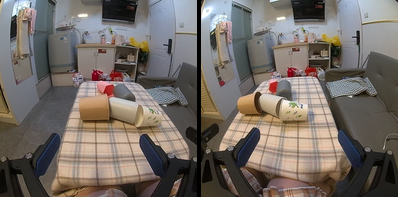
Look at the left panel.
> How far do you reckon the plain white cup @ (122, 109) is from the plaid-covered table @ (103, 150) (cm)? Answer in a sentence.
The plain white cup @ (122, 109) and the plaid-covered table @ (103, 150) sit about 13.4 cm from each other.
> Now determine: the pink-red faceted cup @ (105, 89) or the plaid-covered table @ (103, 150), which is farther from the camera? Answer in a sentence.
In this photo, of the pink-red faceted cup @ (105, 89) and the plaid-covered table @ (103, 150), the more distant one is the pink-red faceted cup.
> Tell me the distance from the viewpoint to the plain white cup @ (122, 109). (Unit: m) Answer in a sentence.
The plain white cup @ (122, 109) appears at a camera distance of 0.303 m.
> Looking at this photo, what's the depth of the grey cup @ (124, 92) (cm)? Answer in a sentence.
In this image, the depth of the grey cup @ (124, 92) is roughly 38.8 cm.
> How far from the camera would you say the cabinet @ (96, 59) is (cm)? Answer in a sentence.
The camera sees the cabinet @ (96, 59) at a depth of 183.0 cm.
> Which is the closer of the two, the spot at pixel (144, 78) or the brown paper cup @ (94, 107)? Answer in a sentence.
Of the spot at pixel (144, 78) and the brown paper cup @ (94, 107), the one in front from the camera's view is the brown paper cup @ (94, 107).
